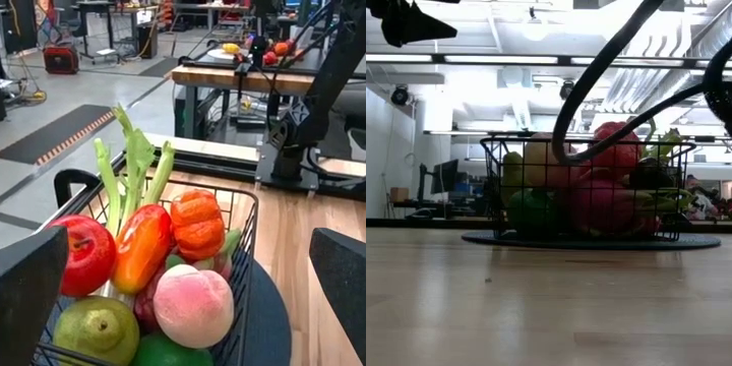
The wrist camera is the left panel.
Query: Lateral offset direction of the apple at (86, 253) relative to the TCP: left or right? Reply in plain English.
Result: I'd say left.
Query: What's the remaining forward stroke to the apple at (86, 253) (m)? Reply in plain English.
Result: Close to 0.176 m.
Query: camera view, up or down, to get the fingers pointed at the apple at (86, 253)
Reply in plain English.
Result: It has to go down to point at the apple at (86, 253).
